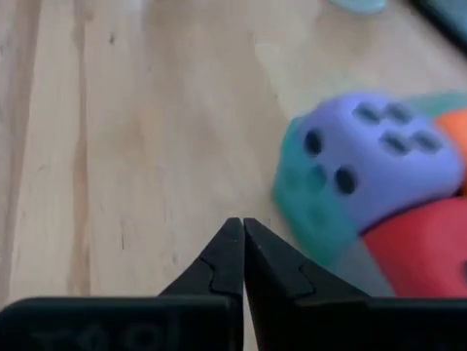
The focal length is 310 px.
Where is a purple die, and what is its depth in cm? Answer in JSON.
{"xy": [390, 161], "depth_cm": 16.2}
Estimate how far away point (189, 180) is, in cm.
24.9
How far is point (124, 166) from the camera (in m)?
0.248
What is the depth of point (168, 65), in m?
0.327
